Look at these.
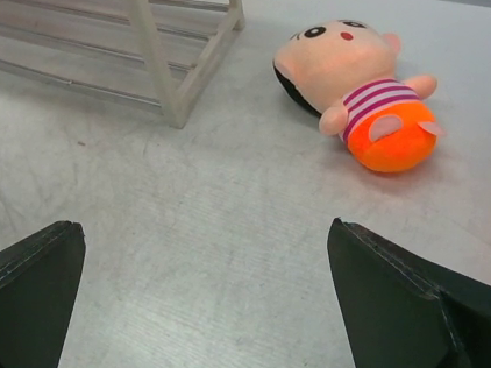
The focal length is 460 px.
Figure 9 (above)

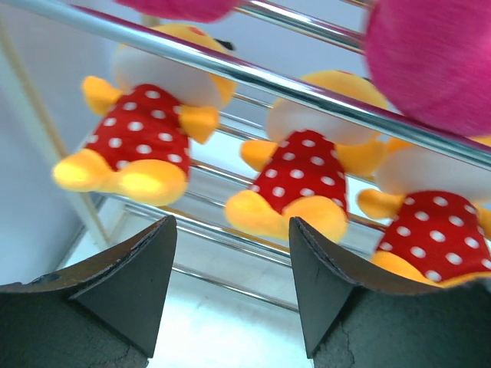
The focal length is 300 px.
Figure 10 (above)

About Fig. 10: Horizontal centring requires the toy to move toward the right.
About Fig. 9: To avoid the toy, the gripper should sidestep left.
